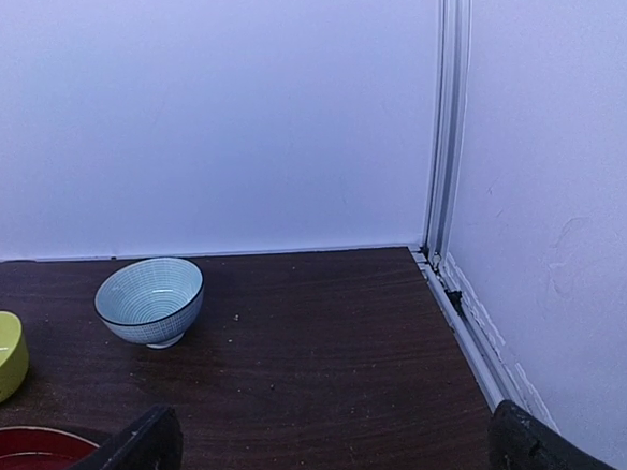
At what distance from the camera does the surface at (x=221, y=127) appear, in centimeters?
43.9 centimeters
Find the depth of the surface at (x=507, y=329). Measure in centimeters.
34.4 centimeters
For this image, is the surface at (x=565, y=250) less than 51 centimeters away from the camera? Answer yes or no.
yes
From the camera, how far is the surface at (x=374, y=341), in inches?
13.2 inches
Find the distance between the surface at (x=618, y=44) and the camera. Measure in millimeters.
159 millimeters
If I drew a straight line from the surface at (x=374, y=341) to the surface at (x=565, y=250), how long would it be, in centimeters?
19.4 centimeters
